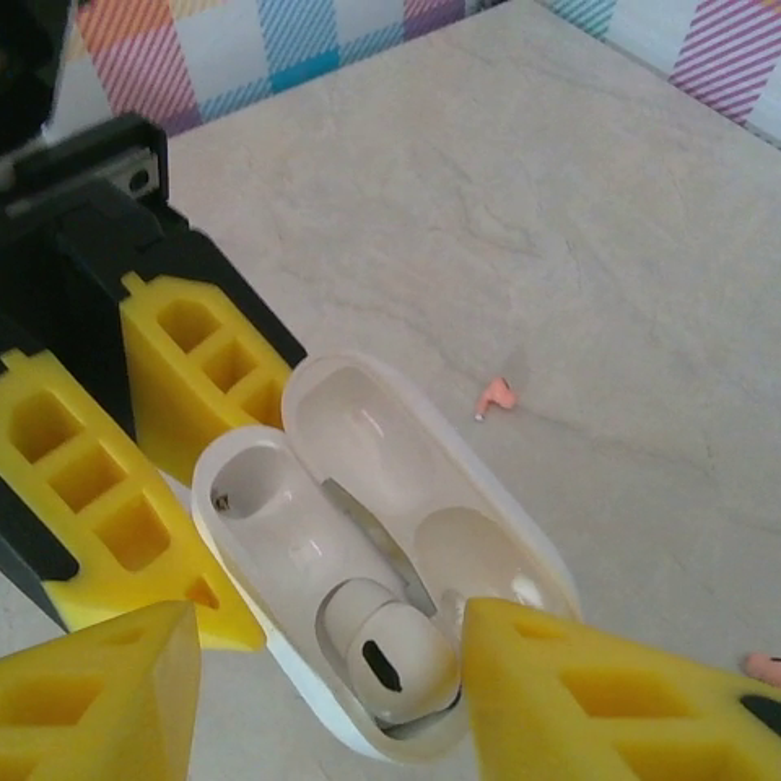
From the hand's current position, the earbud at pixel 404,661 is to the right.
